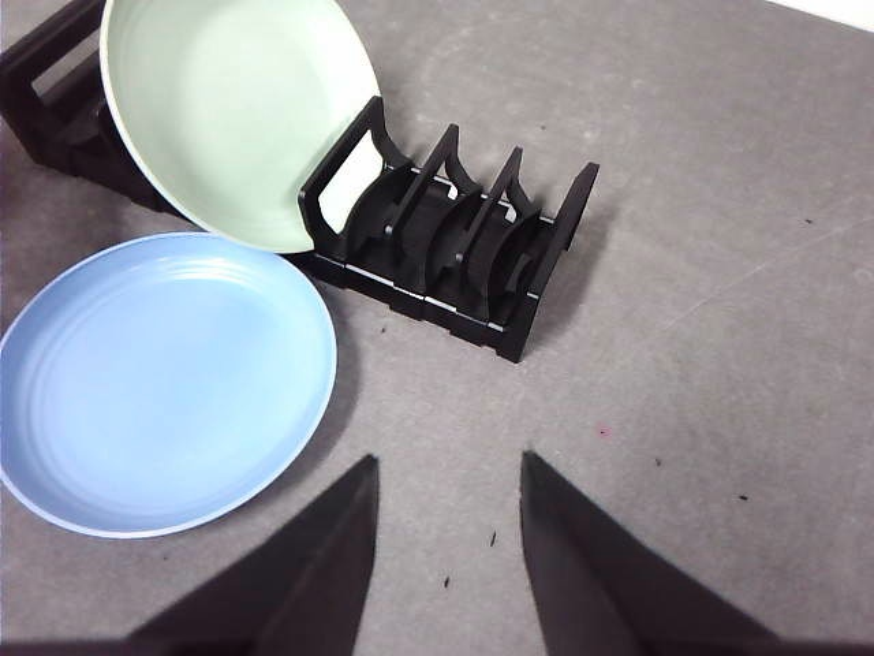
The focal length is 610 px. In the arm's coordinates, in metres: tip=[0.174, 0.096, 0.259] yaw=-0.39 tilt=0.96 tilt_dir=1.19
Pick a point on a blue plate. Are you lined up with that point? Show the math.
Blue plate: pixel (157, 376)
Spot straight below the gripper: (447, 641)
Gap right in the image ≈ -0.182 m
Gap up in the image ≈ 0.143 m
Image right, in the arm's axes = (cos(yaw), sin(yaw)) = (cos(-0.39), sin(-0.39)) = (0.925, -0.380)
Image up, in the arm's axes = (-sin(yaw), cos(yaw)) = (0.380, 0.925)
Move = gap right * image right + gap up * image up = -0.182 * (0.925, -0.380) + 0.143 * (0.380, 0.925) = (-0.114, 0.201) m
New position = tip + move = (0.174, 0.096) + (-0.114, 0.201) = (0.060, 0.297) m
Length of the move = sqrt((-0.114)^2 + 0.201^2) = 0.231 m
Lined up (within 0.02 m)? 0.231 >= 0.02, so no
